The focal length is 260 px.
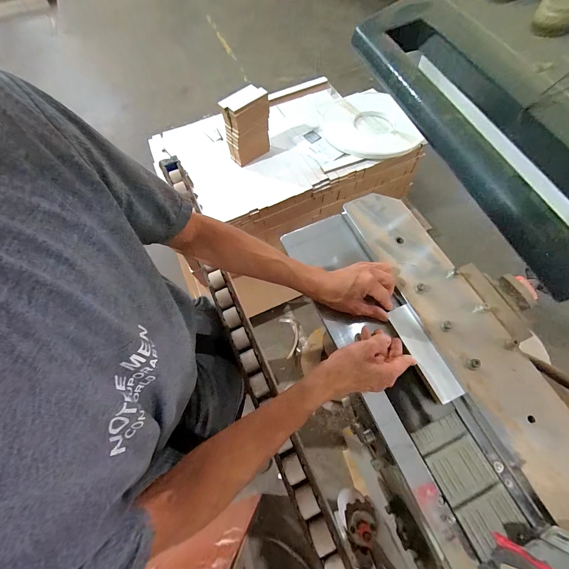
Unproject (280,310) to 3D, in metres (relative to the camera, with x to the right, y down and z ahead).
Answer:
(-0.021, 0.139, 1.379)

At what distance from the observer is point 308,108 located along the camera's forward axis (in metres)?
1.202

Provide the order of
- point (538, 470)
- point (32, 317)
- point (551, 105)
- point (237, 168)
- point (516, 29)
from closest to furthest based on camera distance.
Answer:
point (32, 317), point (551, 105), point (516, 29), point (538, 470), point (237, 168)

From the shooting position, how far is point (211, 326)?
0.466 m

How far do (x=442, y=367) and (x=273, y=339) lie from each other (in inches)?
40.25

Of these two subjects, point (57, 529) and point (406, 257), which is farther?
point (406, 257)

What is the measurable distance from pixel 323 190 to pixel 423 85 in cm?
84.4

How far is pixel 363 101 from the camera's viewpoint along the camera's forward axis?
3.722 ft

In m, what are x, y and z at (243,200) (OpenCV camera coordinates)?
(-0.186, -0.381, 1.195)

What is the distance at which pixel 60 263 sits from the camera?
0.601 ft

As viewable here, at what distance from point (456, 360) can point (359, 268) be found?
0.199 m

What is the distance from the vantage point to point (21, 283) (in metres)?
0.159

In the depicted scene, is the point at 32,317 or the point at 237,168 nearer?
the point at 32,317

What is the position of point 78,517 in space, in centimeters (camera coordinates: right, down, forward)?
(-15.0, 16.9, 19.1)

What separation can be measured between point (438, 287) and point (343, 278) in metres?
0.174

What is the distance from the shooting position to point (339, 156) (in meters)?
1.030

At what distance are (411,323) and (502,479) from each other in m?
0.225

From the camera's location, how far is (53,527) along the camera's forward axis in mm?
178

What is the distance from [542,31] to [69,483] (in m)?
0.501

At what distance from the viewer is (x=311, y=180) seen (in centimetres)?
101.3

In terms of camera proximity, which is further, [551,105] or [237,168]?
[237,168]

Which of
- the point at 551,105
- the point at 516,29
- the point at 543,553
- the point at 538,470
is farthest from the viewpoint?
the point at 538,470

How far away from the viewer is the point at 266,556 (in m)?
1.040
